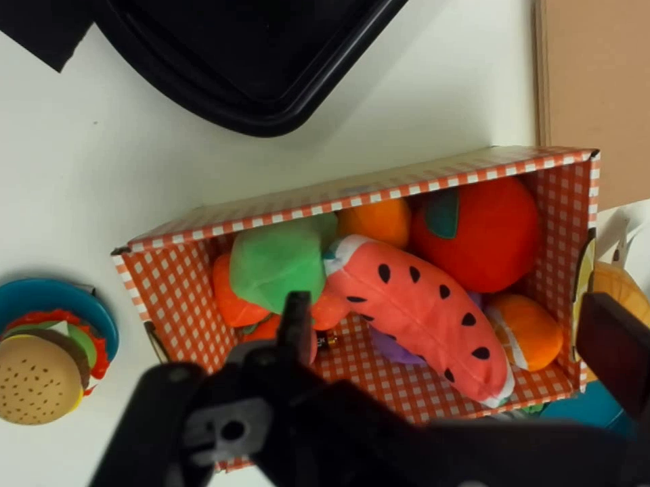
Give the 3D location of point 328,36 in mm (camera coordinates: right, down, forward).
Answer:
(3, -132, 316)

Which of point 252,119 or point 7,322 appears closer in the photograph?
point 252,119

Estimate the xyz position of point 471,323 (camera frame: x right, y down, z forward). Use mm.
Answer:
(86, 47, 287)

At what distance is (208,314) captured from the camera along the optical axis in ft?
1.11

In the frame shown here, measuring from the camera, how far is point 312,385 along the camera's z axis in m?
0.10

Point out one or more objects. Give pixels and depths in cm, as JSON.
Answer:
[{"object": "basket", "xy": [359, 193], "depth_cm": 26.6}, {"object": "watermelon slice", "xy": [418, 311], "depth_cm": 28.3}, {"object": "toy burger", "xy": [30, 379], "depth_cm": 34.2}]

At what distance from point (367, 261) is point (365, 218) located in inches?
1.97

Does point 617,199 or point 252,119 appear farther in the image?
point 617,199

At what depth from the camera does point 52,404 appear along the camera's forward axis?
1.155 ft

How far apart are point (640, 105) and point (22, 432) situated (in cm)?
56.4

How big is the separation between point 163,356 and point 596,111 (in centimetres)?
32.9

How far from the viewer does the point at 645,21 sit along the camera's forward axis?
320 mm

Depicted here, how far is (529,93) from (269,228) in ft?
0.69

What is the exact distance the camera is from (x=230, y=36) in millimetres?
317

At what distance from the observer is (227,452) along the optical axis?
11.7 centimetres

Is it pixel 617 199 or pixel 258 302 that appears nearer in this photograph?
pixel 258 302

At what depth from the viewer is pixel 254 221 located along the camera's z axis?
260 millimetres

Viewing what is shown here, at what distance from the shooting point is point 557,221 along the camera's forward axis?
30.6cm
